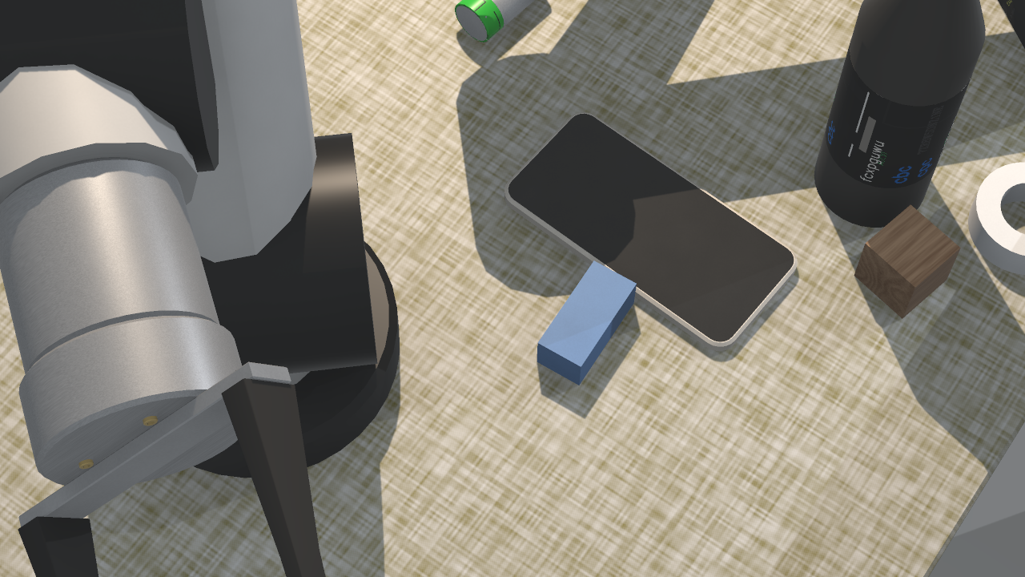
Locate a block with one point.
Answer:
[586,322]

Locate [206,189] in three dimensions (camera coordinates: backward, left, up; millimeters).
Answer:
(-812, 130, 42)

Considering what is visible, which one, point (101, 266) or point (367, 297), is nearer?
point (101, 266)

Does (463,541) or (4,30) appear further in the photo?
(463,541)

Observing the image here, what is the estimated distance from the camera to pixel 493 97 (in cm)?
104.7

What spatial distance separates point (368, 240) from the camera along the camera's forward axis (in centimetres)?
100.4

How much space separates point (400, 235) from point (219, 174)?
0.209m

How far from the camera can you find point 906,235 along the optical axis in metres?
0.970

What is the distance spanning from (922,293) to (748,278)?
0.291 feet

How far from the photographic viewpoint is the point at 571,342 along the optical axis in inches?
37.51

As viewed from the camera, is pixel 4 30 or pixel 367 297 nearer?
pixel 4 30

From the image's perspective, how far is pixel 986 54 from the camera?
41.90 inches

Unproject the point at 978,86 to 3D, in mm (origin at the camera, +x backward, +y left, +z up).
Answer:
(-1054, -256, 111)

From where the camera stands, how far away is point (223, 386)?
2.063 feet

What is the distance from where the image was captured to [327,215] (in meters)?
0.841

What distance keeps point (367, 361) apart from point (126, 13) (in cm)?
25.7

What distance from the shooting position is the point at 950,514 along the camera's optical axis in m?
0.935

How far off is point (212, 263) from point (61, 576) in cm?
20.5
